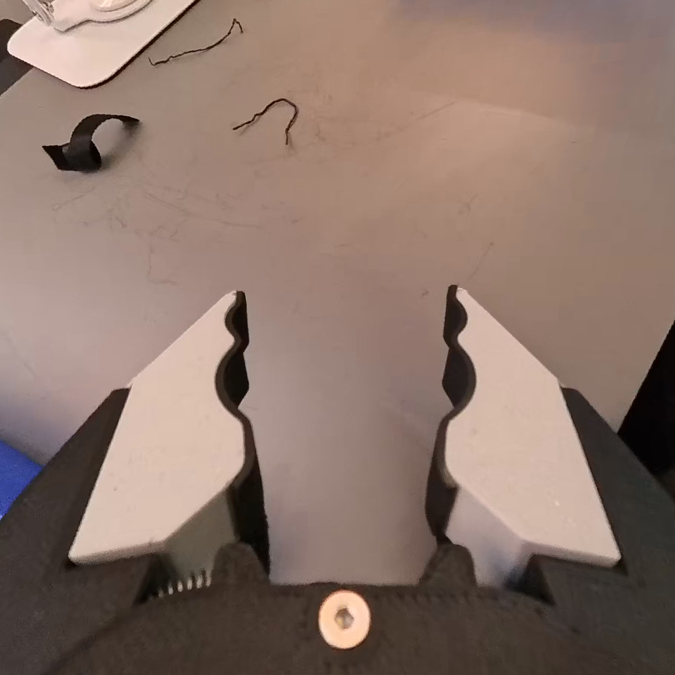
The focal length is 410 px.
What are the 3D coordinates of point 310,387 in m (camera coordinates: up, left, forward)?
(-0.027, 0.014, 0.227)

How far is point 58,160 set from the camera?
33.3cm

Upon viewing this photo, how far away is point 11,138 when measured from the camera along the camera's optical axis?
372mm

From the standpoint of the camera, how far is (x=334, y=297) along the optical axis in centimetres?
24.6

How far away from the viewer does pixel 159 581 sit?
0.062 metres

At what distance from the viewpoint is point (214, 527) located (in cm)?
6.8

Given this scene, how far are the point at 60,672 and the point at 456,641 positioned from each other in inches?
1.73

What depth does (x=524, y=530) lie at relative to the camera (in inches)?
2.44

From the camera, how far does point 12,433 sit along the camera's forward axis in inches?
9.98

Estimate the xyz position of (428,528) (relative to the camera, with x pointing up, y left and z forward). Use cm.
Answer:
(-8.8, -4.2, 18.9)

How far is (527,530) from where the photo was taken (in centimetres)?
6.2

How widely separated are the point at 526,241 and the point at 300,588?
0.761 feet

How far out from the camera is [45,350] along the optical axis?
273 mm

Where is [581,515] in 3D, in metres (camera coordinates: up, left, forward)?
(-0.028, -0.038, 0.064)

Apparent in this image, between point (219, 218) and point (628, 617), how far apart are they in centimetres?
28.9
